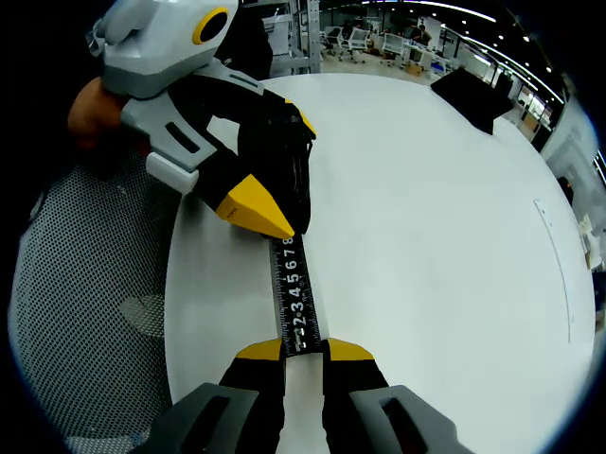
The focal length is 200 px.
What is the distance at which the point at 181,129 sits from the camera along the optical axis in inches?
3.25

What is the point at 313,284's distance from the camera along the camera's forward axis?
141 mm

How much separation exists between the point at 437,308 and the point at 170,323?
215mm

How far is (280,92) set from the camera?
319 mm

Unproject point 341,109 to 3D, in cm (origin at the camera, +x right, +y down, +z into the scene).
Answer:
(5.3, -19.1, 24.7)

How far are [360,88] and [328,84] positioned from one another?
6.8 centimetres

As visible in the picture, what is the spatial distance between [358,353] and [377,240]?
9.3 centimetres

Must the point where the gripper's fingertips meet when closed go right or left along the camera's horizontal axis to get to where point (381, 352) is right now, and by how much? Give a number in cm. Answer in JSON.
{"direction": "right", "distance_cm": 4.9}

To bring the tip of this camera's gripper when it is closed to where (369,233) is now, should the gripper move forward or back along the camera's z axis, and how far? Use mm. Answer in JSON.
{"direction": "forward", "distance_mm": 30}

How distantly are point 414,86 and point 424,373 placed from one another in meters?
0.572

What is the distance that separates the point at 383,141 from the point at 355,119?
56 millimetres

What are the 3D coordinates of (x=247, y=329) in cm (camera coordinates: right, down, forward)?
(-4.0, 6.4, 12.8)

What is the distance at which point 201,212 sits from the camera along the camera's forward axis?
0.173m

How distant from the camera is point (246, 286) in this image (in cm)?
14.2

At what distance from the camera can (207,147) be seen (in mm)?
95

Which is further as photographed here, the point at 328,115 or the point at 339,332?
the point at 328,115

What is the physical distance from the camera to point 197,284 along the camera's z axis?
0.471 feet

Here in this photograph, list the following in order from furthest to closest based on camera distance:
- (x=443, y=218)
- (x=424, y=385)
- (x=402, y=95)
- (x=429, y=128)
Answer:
(x=402, y=95), (x=429, y=128), (x=443, y=218), (x=424, y=385)

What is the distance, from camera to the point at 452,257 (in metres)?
0.141

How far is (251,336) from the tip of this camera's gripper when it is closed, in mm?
42

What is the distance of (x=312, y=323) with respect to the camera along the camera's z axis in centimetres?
11.4

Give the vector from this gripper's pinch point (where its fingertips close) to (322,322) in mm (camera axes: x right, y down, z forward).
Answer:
(8, -5, 4)

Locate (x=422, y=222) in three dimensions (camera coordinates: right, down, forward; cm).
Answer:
(10.5, -1.5, 15.7)

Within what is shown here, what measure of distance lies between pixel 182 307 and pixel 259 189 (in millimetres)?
115

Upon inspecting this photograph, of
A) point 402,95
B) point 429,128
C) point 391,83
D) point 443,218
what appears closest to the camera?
point 443,218

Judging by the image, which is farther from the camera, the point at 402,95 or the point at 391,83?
the point at 391,83
